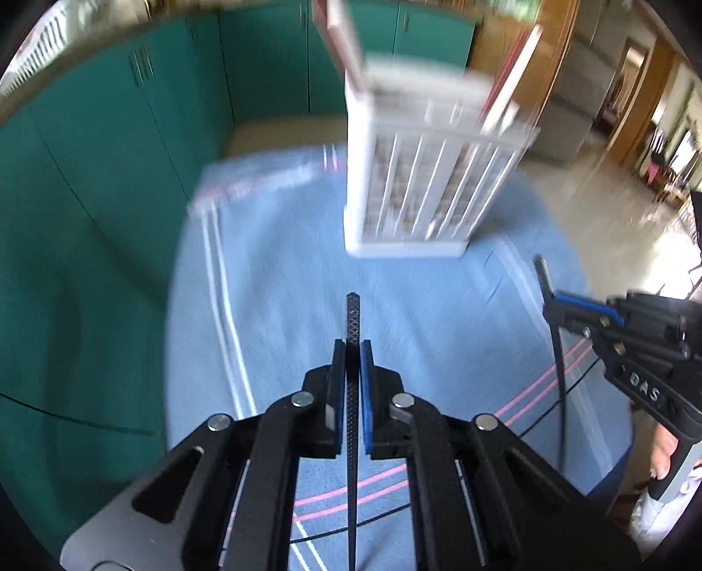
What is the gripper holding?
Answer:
A thin dark rod
If you measured straight from the spot at pixel [264, 69] to the blue cloth near [272, 281] with a ruler, what would you get? Answer in a sentence.
Answer:
Taking depth into account, the spot at pixel [264, 69] and the blue cloth near [272, 281] are 52.3 in apart.
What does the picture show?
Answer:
A robot gripper with a thin dark rod between its jaws is over a blue cloth-covered table with a white slatted basket on it, beside green cabinets, while a second gripper is visible on the right.
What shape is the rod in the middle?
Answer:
Long, thin and straight
